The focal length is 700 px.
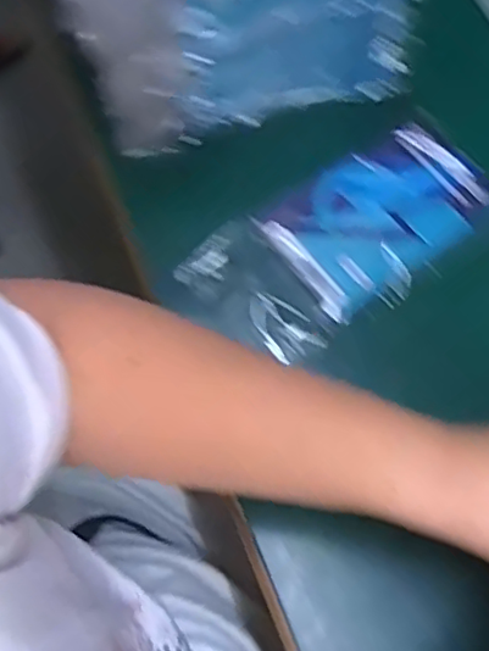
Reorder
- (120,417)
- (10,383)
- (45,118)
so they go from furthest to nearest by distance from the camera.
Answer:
(45,118) > (120,417) > (10,383)

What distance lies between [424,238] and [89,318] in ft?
0.717

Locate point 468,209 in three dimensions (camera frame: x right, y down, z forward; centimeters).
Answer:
(13.6, -7.0, 43.2)

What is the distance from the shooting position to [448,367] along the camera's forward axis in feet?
1.577

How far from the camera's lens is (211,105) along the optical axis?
439 millimetres

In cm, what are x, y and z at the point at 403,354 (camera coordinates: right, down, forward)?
(10.8, 2.0, 48.3)

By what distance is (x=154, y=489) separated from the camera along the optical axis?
524 mm

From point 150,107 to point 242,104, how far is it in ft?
0.192

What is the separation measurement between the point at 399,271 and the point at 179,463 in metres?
0.183

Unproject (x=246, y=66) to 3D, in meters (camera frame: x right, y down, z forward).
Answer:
(0.001, -0.151, 0.418)

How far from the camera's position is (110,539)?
1.366 ft

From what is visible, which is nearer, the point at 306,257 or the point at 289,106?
the point at 306,257

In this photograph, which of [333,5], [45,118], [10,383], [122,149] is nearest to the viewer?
[10,383]

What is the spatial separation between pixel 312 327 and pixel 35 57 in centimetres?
123.0

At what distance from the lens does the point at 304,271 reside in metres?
0.413

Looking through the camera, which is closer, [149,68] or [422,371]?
[149,68]

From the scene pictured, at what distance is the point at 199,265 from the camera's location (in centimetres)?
42.6

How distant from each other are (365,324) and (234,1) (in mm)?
221

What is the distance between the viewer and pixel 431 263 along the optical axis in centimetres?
42.5

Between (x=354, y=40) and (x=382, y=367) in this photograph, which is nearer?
(x=354, y=40)

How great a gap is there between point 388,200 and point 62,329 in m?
0.226

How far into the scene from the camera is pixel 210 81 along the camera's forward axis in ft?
1.365

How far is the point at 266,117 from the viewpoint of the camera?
47.1 centimetres
